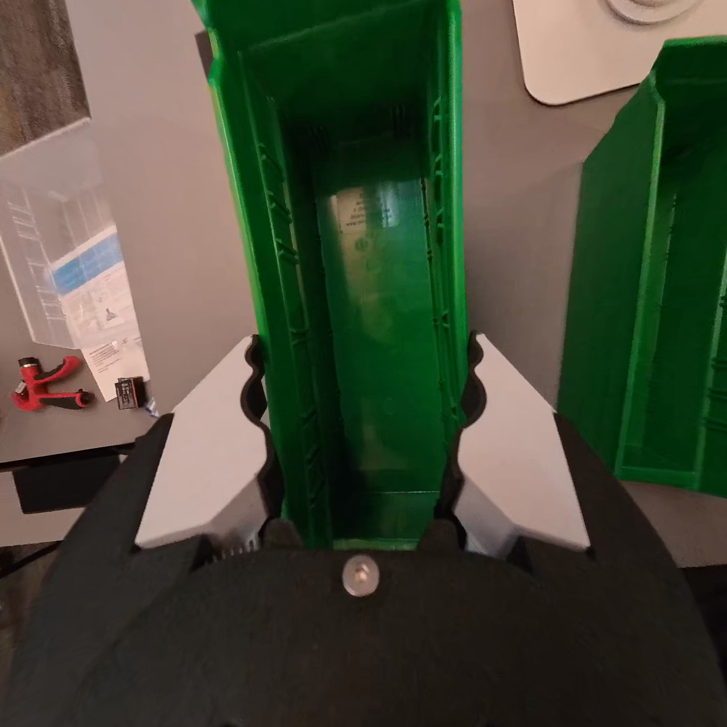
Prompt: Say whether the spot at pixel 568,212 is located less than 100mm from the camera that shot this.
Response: No

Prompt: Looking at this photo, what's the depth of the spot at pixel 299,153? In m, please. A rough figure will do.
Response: 0.19

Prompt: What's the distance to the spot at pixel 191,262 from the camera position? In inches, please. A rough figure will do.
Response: 13

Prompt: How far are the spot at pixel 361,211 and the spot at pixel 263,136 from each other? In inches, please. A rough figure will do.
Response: 3

